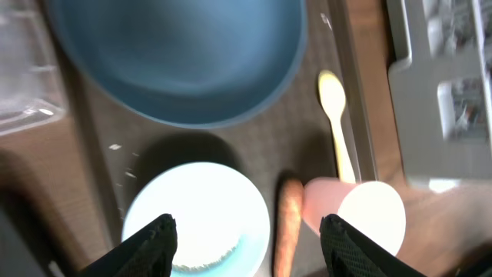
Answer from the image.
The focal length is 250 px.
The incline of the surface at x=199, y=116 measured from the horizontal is 64 degrees.
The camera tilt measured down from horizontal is 72 degrees.
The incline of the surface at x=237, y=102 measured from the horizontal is 65 degrees.
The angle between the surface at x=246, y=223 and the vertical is 23 degrees.
